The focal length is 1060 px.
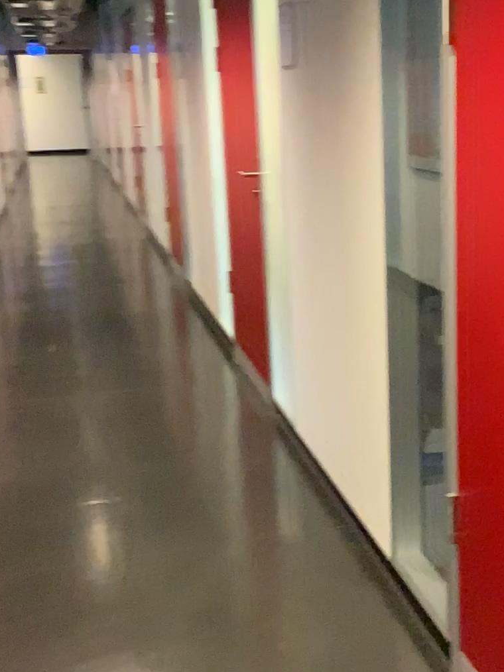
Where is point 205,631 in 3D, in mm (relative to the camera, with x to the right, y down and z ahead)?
(-122, 795, 2877)

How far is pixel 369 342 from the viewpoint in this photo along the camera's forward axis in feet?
9.87

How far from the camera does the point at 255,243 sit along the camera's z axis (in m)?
4.56

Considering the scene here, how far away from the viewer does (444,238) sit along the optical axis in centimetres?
262

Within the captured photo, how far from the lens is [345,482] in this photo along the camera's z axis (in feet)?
11.3

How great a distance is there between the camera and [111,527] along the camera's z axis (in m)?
3.58

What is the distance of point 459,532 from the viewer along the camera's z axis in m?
2.43

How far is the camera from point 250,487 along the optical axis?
3.85 metres

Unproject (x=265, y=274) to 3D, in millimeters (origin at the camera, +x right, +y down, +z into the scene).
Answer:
(57, -258, 4371)

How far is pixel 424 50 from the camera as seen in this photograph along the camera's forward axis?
2.61m

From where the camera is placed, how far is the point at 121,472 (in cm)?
408
